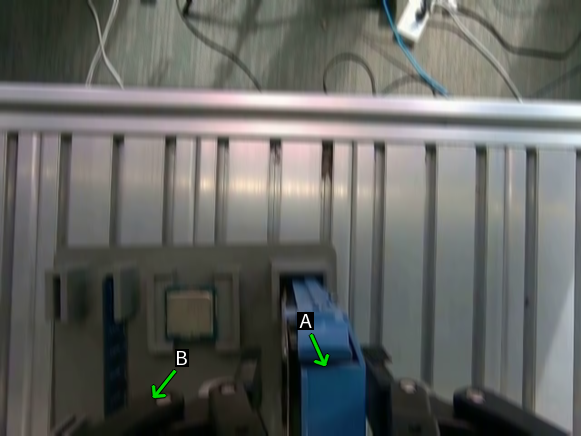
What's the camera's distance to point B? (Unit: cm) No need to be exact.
11
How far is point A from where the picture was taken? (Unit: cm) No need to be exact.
12
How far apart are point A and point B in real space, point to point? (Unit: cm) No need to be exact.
5
